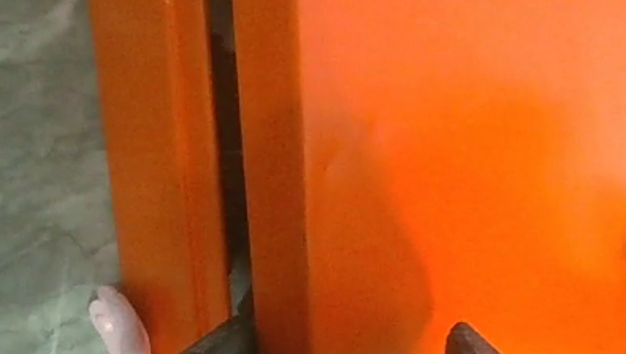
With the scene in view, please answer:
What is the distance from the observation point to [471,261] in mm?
163

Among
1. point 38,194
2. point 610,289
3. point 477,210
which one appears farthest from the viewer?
point 610,289

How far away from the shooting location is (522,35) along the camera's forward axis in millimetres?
165

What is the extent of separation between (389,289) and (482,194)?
3.7 centimetres

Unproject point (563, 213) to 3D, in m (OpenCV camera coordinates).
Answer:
(0.071, 0.010, 0.188)

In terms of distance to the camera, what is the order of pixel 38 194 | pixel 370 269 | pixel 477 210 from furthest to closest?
1. pixel 38 194
2. pixel 477 210
3. pixel 370 269

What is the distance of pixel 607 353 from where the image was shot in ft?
0.710

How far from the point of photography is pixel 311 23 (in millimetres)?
125

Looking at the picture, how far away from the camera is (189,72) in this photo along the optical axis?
5.68 inches

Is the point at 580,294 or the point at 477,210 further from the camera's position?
the point at 580,294

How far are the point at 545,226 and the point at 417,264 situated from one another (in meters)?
0.053

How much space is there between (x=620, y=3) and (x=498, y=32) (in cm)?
5.9

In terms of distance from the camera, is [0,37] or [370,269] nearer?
[370,269]

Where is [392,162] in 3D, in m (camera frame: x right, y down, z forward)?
(0.017, -0.003, 0.141)

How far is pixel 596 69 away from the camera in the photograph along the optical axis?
189 mm

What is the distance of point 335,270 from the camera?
13.4 centimetres

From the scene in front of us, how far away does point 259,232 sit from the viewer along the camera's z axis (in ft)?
0.449

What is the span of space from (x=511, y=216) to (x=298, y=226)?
6.7 centimetres

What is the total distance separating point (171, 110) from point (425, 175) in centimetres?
5.5

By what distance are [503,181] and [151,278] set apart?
3.62 inches

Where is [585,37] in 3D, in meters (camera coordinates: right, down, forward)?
(0.074, -0.038, 0.183)

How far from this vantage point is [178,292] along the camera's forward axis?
0.533 ft

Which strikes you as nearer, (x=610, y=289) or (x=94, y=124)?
(x=94, y=124)
